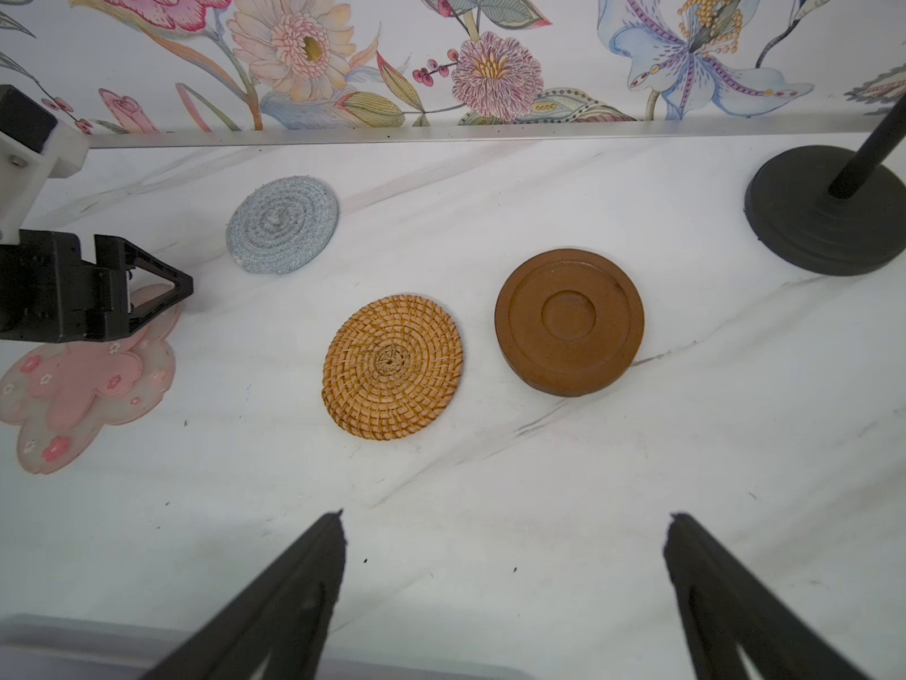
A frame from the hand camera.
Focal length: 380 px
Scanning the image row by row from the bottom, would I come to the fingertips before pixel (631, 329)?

yes

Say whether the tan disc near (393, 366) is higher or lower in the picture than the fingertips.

higher

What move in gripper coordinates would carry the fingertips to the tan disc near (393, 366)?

left 3.4 inches, down 2.6 inches and forward 7.1 inches

